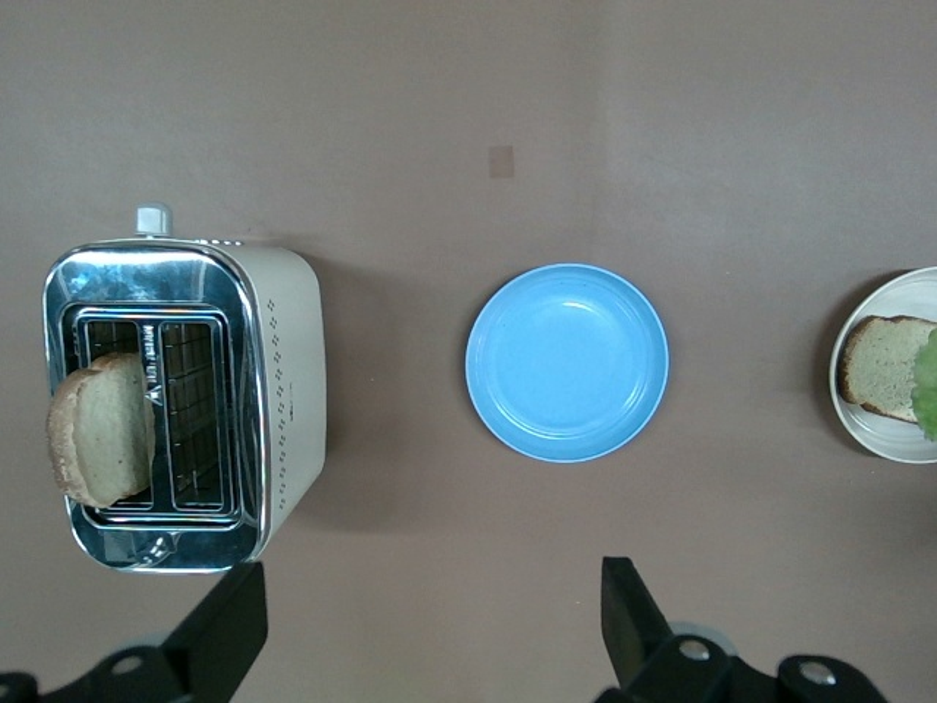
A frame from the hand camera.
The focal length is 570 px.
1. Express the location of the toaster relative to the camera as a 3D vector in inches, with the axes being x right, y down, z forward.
-6.9, -1.2, 15.3
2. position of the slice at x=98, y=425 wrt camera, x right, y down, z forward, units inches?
-10.1, 1.8, 15.1
